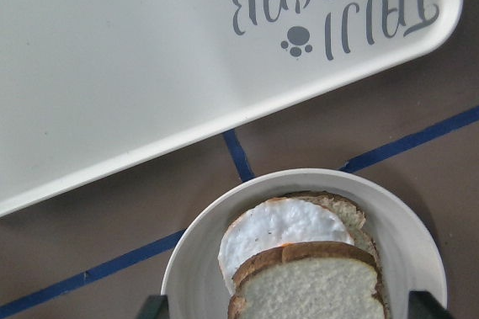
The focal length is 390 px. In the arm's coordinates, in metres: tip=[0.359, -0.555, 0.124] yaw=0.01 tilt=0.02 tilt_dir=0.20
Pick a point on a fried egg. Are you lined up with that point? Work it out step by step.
Fried egg: at (271, 227)
Going straight down, the gripper lands at: (272, 231)
Gap right in the picture ≈ -0.001 m
Gap up in the picture ≈ 0.002 m
Picture right, in the arm's axes = (cos(yaw), sin(yaw)) = (cos(0.01), sin(0.01)) = (1.000, 0.010)
Picture up, in the arm's axes = (-sin(yaw), cos(yaw)) = (-0.010, 1.000)
Move = gap right * picture right + gap up * picture up = -0.001 * (1.000, 0.010) + 0.002 * (-0.010, 1.000) = (-0.001, 0.002) m
Goal = tip + move = (0.359, -0.555) + (-0.001, 0.002) = (0.358, -0.553) m
Distance to move = sqrt((-0.001)^2 + 0.002^2) = 0.002 m
Lined up (within 0.02 m)? 0.002 < 0.02, so yes
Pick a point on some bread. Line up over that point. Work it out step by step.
Bread: at (310, 307)
Going straight down, the gripper lands at: (272, 231)
Gap right in the picture ≈ 0.022 m
Gap up in the picture ≈ -0.045 m
Picture right, in the arm's axes = (cos(yaw), sin(yaw)) = (cos(0.01), sin(0.01)) = (1.000, 0.010)
Picture up, in the arm's axes = (-sin(yaw), cos(yaw)) = (-0.010, 1.000)
Move = gap right * picture right + gap up * picture up = 0.022 * (1.000, 0.010) + (-0.045) * (-0.010, 1.000) = (0.022, -0.045) m
Goal = tip + move = (0.359, -0.555) + (0.022, -0.045) = (0.381, -0.600) m
Distance to move = sqrt(0.022^2 + (-0.045)^2) = 0.050 m
Lined up already (within 0.02 m)? 0.050 >= 0.02, so no
